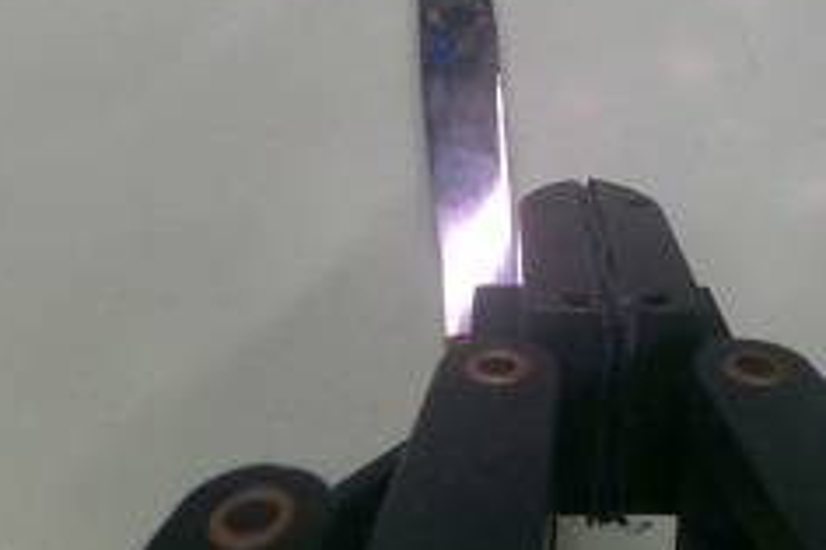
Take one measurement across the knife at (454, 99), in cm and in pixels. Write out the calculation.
Real size ≈ 1.5 cm
Edges: (426, 102), (502, 95)
Size in the image = √((502 − 426)² + (102 − 95)²) = 76 px
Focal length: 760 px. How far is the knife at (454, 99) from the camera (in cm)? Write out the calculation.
Distance from the camera = focal length × real size ÷ size in the image = 760 × 1.5 ÷ 76 = 15.0 cm
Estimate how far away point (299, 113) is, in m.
0.145
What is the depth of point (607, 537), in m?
0.118
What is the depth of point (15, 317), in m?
0.127
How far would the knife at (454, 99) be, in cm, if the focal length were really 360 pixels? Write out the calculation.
Distance from the camera = focal length × real size ÷ size in the image = 360 × 1.5 ÷ 76 = 7.1 cm
